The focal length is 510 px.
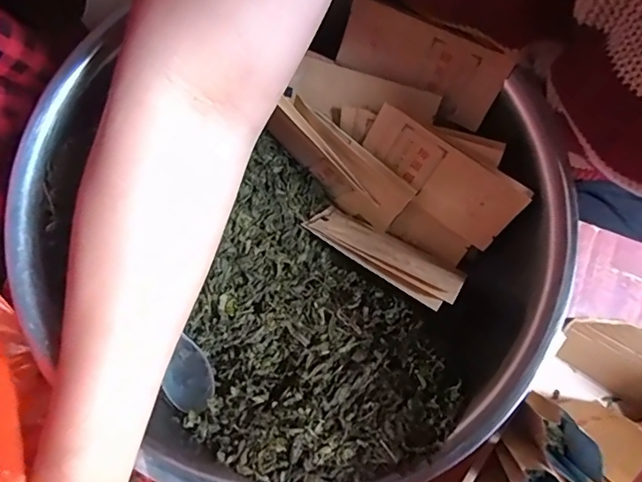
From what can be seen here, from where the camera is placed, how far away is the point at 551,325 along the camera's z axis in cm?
31.1

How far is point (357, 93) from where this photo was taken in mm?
354

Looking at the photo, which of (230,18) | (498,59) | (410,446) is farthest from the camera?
(498,59)

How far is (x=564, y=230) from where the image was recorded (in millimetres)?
319

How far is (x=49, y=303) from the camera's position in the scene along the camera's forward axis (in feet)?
0.982

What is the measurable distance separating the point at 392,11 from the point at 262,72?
128 mm

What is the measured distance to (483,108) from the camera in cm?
34.1

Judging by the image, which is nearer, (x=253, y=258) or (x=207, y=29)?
(x=207, y=29)

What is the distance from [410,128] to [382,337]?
0.137 metres

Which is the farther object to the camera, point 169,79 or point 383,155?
point 383,155

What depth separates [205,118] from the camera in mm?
248

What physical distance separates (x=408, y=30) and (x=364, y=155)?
0.085m

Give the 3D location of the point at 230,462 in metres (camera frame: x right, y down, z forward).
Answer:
(-0.054, 0.131, 0.303)

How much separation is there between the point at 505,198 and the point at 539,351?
0.096m

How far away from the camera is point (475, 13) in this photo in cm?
28.1

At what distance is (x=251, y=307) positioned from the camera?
0.332 meters

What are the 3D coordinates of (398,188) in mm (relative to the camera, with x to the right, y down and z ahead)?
(53, -36, 351)

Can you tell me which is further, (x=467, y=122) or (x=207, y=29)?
(x=467, y=122)

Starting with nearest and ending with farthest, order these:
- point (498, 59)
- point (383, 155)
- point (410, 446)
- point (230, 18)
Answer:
point (230, 18), point (410, 446), point (498, 59), point (383, 155)

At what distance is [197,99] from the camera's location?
0.240 m

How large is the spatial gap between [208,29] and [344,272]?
19.4 centimetres

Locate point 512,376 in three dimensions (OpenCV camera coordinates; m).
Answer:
(0.114, 0.080, 0.311)

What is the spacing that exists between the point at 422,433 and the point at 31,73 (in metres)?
0.363
